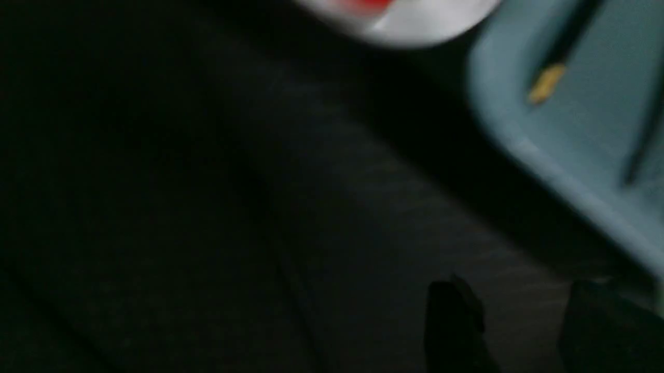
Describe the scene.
A dark, blurry view looks down on a dark surface. A round white item with something red on it is cut off at the top edge, and a light blue-grey tray at the upper right holds something dark with a yellowish tip. Dark gripper fingers show at the bottom right.

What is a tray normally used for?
Holding or carrying items.

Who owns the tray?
The photo can't tell that.

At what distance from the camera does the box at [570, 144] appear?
0.246 m

